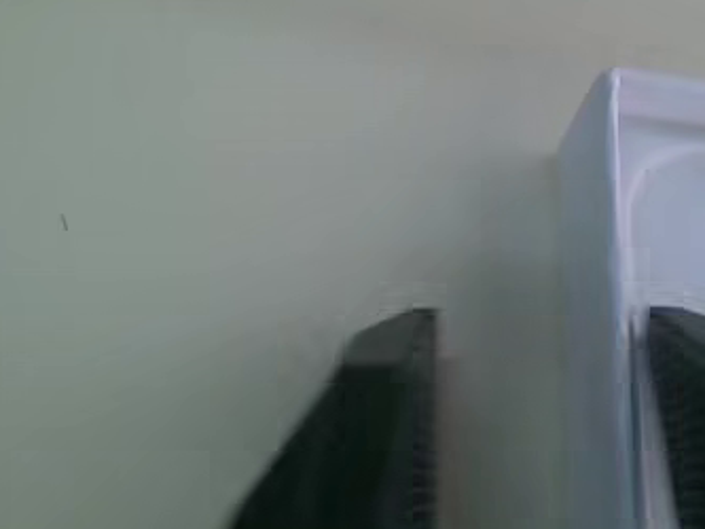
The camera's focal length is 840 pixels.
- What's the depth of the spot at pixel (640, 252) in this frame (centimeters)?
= 10
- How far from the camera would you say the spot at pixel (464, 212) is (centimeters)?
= 13
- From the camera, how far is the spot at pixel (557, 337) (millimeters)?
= 116
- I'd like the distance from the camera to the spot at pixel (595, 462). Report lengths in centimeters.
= 9
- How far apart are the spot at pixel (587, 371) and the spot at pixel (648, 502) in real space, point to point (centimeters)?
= 2
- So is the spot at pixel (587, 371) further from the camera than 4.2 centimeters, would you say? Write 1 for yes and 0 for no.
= 1
